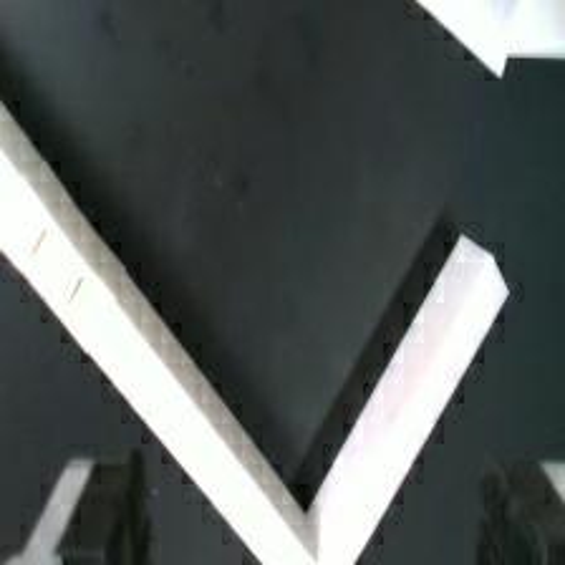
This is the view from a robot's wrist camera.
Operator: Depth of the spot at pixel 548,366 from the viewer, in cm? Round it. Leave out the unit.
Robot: 30
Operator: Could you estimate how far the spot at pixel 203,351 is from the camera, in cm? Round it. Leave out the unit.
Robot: 24
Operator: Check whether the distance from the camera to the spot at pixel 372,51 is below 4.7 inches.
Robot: No
